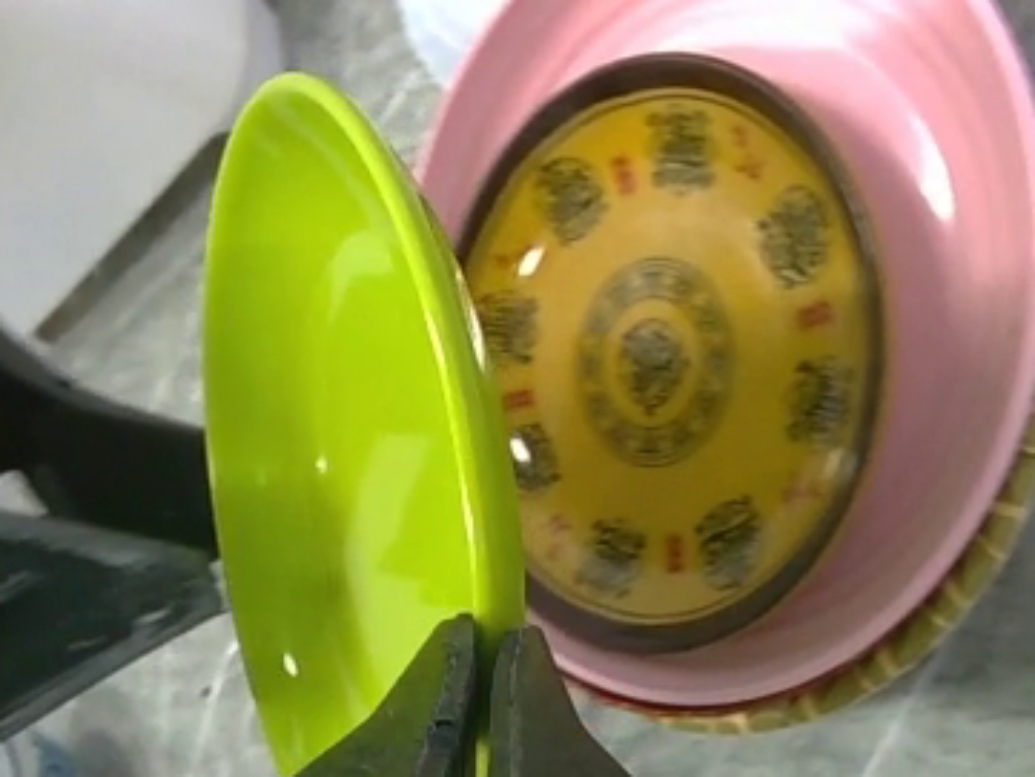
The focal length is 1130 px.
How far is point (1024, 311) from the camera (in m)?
0.212
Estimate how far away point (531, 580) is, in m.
0.325
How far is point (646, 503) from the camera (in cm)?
30.4
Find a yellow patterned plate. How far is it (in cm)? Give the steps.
Position in the image: (669, 259)
Opposite edges: (627, 60), (744, 624)
Apparent span = sqrt((744 - 627)**2 + (624 - 60)**2) = 576 px
Real span ~ 14.5 cm
Distance = focal length * real span / apparent span = 1130 * 14.5 / 576 = 28.4 cm
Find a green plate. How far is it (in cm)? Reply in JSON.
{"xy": [356, 431], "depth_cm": 23.5}
